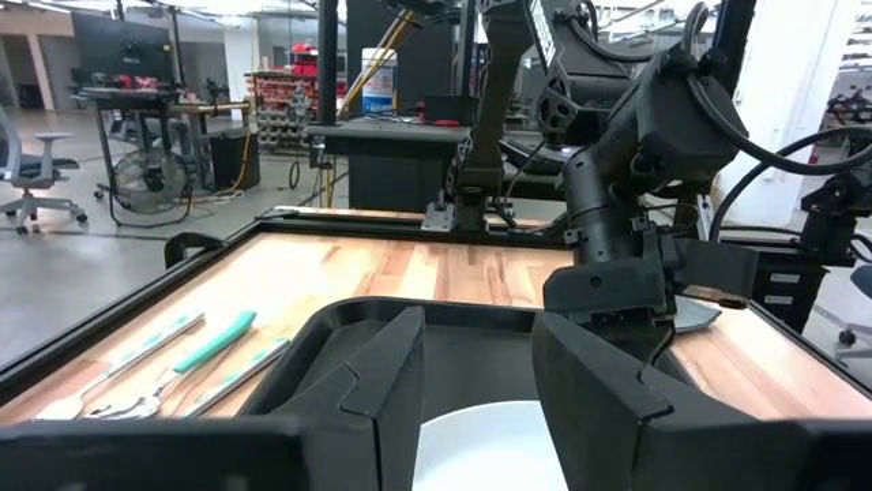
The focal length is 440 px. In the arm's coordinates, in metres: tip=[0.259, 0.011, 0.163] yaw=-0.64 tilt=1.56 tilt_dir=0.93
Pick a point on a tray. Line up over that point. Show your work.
Tray: at (477, 334)
Spot straight below the gripper: below the image
Offset right in the image ≈ 0.039 m
Offset up in the image ≈ 0.327 m
Image right, in the arm's axes = (cos(yaw), sin(yaw)) = (cos(-0.64), sin(-0.64)) = (0.802, -0.597)
Image up, in the arm's axes = (-sin(yaw), cos(yaw)) = (0.597, 0.802)
Move = offset right × image right + offset up × image up = 0.039 × (0.802, -0.597) + 0.327 × (0.597, 0.802) = (0.226, 0.239) m
New position = tip + move = (0.259, 0.011) + (0.226, 0.239) = (0.485, 0.250) m
Distance to move = √(0.226² + 0.239²) = 0.329 m
Lined up to begin with (within 0.02 m)? 0.329 ≥ 0.02, so no
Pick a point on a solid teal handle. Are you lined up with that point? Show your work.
Solid teal handle: at (237, 329)
Spot straight below the gripper: below the image
Offset right in the image ≈ -0.213 m
Offset up in the image ≈ 0.304 m
Image right, in the arm's axes = (cos(yaw), sin(yaw)) = (cos(-0.64), sin(-0.64)) = (0.802, -0.597)
Image up, in the arm's axes = (-sin(yaw), cos(yaw)) = (0.597, 0.802)
Move = offset right × image right + offset up × image up = -0.213 × (0.802, -0.597) + 0.304 × (0.597, 0.802) = (0.011, 0.371) m
New position = tip + move = (0.259, 0.011) + (0.011, 0.371) = (0.270, 0.382) m
Distance to move = √(0.011² + 0.371²) = 0.371 m
Lined up (within 0.02 m)? 0.371 ≥ 0.02, so no
